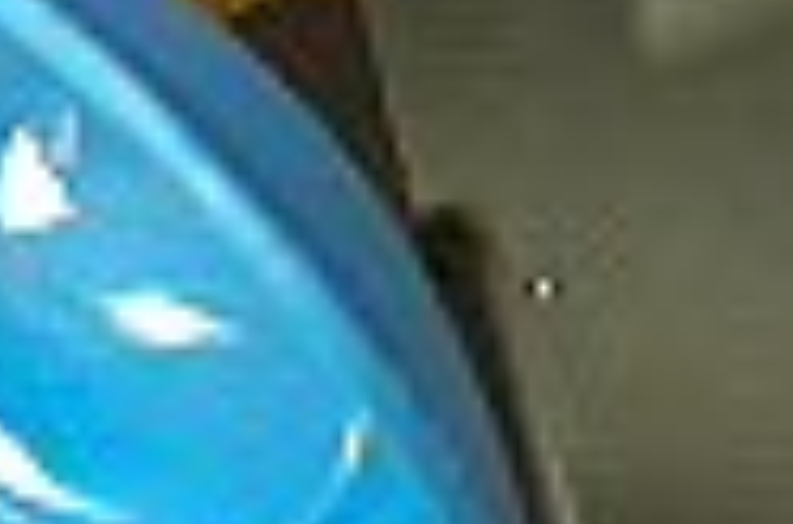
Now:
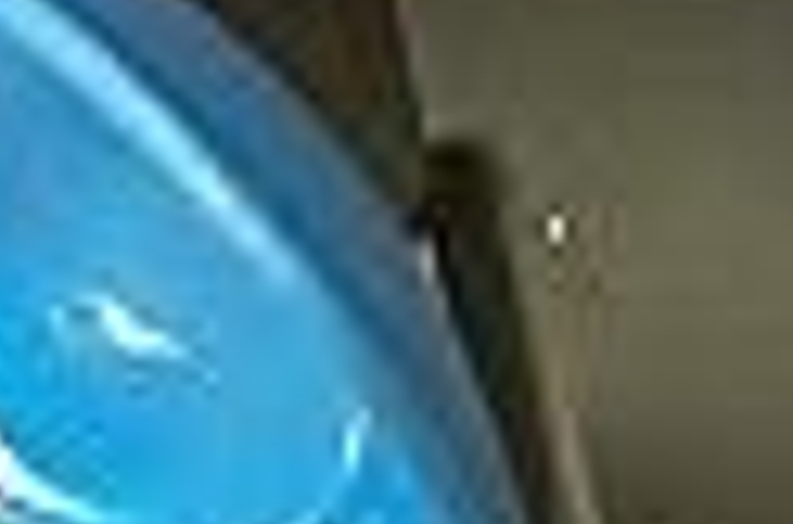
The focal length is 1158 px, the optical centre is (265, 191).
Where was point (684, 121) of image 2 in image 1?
[653, 185]
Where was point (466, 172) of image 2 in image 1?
[454, 239]
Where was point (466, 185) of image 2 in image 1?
[454, 251]
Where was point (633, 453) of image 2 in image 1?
[621, 503]
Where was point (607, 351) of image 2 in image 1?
[592, 405]
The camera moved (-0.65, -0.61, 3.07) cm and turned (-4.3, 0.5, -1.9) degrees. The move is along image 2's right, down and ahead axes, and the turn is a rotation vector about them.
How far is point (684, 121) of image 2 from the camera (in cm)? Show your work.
Match in image 1: (653, 185)
Lens distortion: small
With the camera's turn undone = (653, 185) rotated by (4.3, -0.5, 1.9) degrees = (644, 111)
Parallax in x = 644 − 684 = -40 px
Pixels from centre = 644 − 265 = 379 px
Depth = (focal length × move right − pixels from centre × move ahead) / parallax = (1158 × (-0.65) − 379 × 3.07) / (-40) = (-752.7 − 1163.53) / (-40) = -1916.23 / (-40) = 47.9 cm
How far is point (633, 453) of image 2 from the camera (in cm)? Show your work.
Match in image 1: (621, 503)
Lens distortion: small
With the camera's turn undone = (621, 503) rotated by (4.3, -0.5, 1.9) degrees = (595, 422)
Parallax in x = 595 − 633 = -38 px
Pixels from centre = 595 − 265 = 330 px
Depth = (focal length × move right − pixels from centre × move ahead) / parallax = (1158 × (-0.65) − 330 × 3.07) / (-38) = (-752.7 − 1013.1) / (-38) = -1765.8 / (-38) = 46.5 cm
